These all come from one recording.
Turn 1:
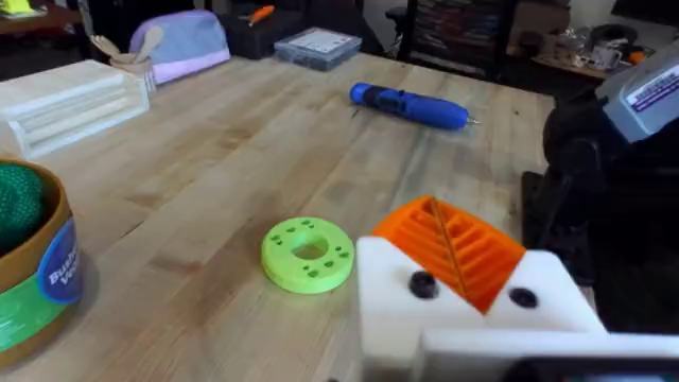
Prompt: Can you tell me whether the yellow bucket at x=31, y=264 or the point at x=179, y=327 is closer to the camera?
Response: yellow bucket at x=31, y=264

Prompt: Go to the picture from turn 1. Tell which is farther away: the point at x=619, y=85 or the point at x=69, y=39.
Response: point at x=69, y=39

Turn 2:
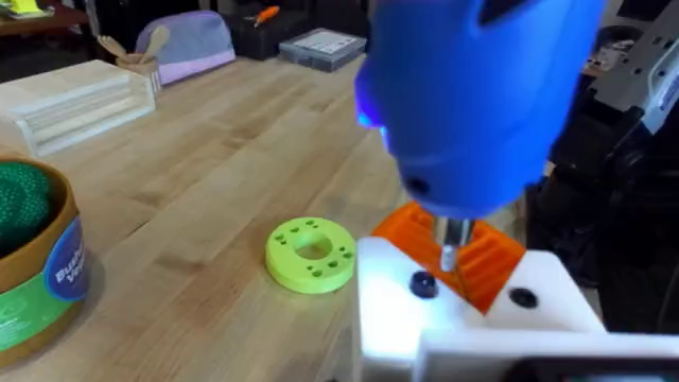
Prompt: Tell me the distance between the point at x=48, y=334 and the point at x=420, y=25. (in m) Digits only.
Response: 0.340

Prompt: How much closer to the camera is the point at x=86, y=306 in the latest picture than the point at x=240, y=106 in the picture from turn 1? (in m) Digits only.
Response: 0.335

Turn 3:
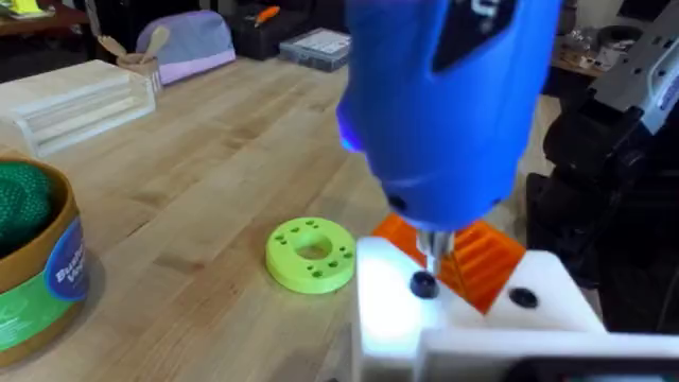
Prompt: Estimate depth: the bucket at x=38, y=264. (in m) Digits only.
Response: 0.249

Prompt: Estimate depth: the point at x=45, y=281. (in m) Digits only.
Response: 0.258

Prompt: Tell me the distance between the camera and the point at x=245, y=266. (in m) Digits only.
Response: 0.375

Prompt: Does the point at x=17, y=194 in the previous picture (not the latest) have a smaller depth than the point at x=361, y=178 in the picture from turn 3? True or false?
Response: true

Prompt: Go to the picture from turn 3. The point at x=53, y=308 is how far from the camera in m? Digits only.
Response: 0.277

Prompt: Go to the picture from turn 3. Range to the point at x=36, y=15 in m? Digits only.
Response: 1.343

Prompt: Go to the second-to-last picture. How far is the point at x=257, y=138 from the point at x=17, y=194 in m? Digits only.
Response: 0.332

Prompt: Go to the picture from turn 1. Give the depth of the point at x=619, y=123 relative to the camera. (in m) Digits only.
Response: 0.352

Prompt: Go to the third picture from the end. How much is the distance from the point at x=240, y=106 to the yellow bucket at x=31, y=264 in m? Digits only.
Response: 0.459

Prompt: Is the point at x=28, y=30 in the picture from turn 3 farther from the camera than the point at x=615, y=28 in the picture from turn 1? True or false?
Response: false

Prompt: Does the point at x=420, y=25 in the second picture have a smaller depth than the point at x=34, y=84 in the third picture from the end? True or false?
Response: true

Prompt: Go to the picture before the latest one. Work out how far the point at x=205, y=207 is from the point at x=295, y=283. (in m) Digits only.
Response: 0.159

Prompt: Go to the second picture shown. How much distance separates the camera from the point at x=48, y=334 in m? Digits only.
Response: 0.285

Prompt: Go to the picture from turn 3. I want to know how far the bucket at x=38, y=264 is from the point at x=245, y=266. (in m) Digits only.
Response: 0.165

